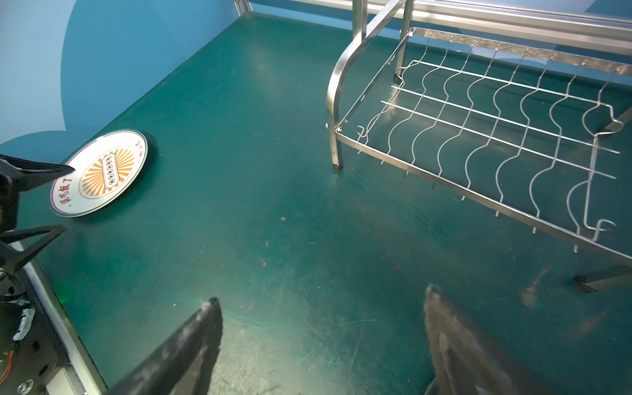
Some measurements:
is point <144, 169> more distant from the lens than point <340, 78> Yes.
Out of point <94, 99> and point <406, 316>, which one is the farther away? point <94, 99>
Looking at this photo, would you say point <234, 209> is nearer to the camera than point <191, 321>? No.
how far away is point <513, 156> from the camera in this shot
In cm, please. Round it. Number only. 32
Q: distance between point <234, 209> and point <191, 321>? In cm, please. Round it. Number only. 29
